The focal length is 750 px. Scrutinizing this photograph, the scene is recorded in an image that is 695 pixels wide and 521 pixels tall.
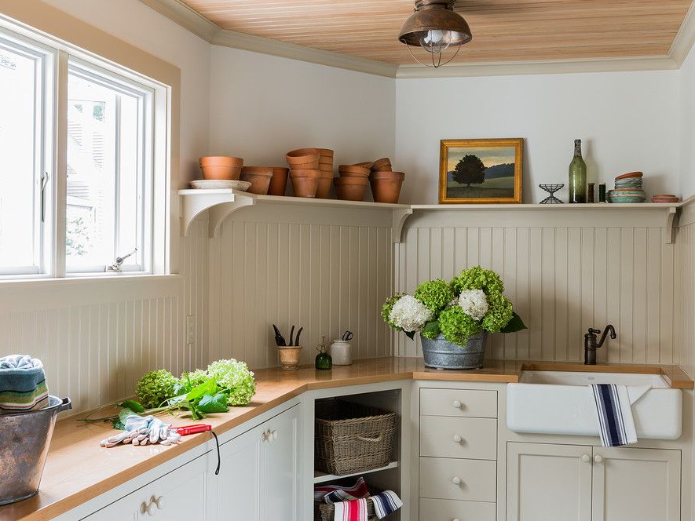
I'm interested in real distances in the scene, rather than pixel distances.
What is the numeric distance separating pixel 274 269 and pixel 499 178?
121cm

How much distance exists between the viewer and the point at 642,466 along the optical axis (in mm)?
3133

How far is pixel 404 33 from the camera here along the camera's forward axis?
271 centimetres

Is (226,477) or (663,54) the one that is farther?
(663,54)

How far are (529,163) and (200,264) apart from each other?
67.2 inches

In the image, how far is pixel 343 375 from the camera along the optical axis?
10.7 ft

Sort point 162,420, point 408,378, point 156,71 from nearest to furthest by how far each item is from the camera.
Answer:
1. point 162,420
2. point 156,71
3. point 408,378

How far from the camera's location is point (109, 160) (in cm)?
270

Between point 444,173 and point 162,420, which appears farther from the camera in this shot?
point 444,173

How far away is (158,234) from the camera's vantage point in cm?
289

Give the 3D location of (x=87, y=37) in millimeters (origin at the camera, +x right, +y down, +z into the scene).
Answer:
(-818, -703, 2372)

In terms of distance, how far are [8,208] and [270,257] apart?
146 cm

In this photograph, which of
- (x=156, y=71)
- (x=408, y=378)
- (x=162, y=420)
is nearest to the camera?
(x=162, y=420)

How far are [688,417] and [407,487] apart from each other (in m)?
1.21

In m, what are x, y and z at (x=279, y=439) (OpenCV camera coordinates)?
(-0.25, 0.66, 2.77)

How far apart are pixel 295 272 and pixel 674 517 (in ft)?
6.40

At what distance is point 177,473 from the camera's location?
6.65 ft

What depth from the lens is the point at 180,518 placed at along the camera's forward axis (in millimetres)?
2048

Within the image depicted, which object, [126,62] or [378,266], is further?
[378,266]

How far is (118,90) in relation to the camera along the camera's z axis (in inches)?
106

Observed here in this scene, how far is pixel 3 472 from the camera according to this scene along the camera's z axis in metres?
1.48

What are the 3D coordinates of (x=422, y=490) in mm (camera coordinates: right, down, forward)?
(333, 1013, 3322)

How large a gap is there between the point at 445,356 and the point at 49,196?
183cm
